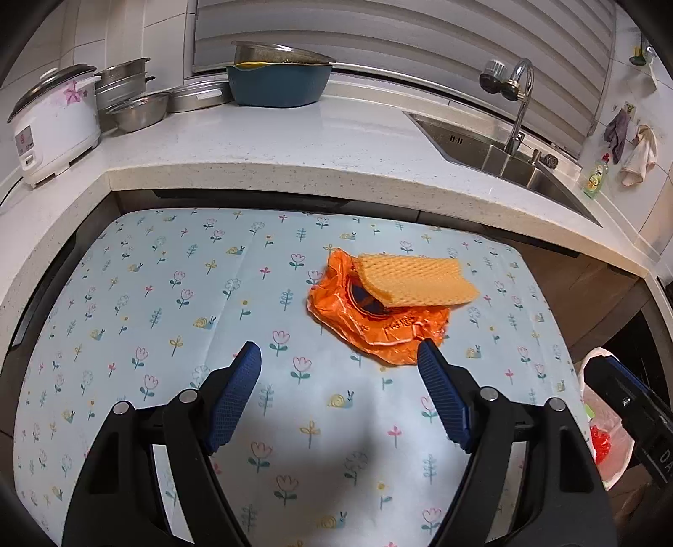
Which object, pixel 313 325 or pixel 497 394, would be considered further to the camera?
pixel 313 325

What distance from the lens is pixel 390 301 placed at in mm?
187

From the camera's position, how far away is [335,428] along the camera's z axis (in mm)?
165

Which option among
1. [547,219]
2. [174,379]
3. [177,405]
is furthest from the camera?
[547,219]

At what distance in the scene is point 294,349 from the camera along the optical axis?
0.676 feet

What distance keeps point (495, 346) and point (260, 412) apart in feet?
0.75

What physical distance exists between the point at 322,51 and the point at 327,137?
536 millimetres

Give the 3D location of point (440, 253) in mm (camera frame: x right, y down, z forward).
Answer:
(133, -26, 315)

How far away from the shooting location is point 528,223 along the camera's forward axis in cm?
32.6

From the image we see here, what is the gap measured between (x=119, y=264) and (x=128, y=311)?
3.39 inches

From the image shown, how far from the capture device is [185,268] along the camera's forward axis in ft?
0.82

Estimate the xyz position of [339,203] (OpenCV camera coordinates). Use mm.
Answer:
(3, -91, 332)

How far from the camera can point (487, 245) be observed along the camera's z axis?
0.34 meters

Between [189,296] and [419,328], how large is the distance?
0.22m

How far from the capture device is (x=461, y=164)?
0.38 meters

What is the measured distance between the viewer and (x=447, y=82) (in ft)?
2.10

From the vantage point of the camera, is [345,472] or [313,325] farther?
[313,325]

